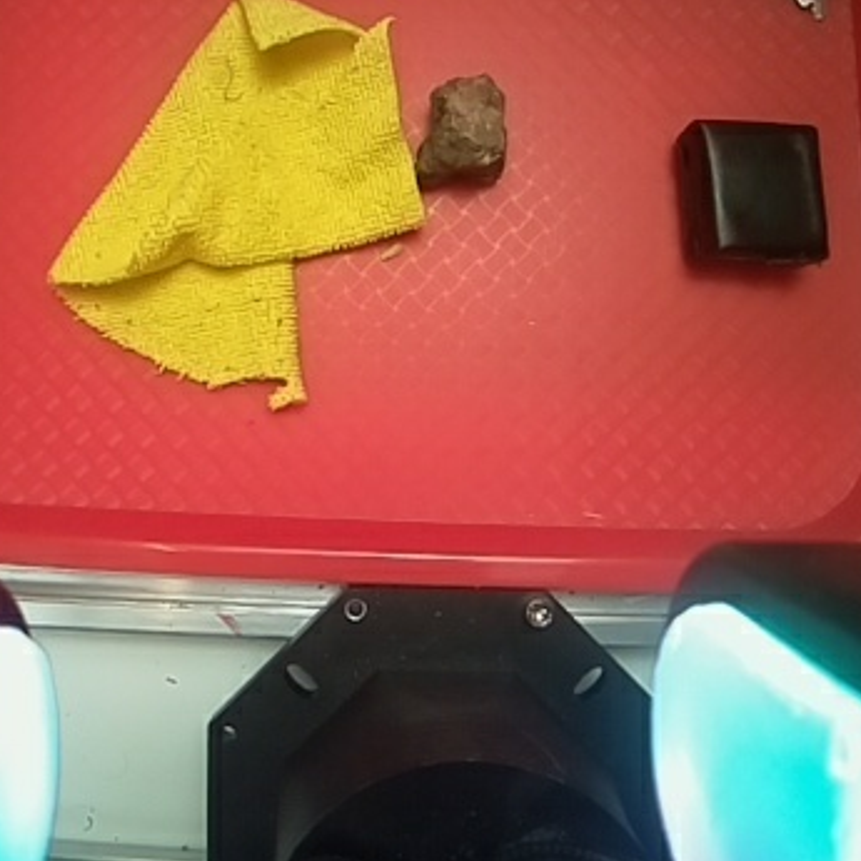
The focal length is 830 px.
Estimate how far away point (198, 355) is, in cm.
29.4
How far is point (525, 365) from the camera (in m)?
0.29
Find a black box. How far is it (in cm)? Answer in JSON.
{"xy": [752, 190], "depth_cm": 27.6}
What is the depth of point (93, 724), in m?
0.29
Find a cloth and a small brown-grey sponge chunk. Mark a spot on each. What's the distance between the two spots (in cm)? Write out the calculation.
Cloth: at (243, 190), depth ≈ 29.3 cm
Small brown-grey sponge chunk: at (465, 131), depth ≈ 27.2 cm
Offset in the image plane ≈ 7.7 cm
Depth offset = 29.3 - 27.2 = 2.1 cm
Straight-line distance = √(offset in the image plane² + depth offset²) = √(7.7² + 2.1²) = 8.0 cm
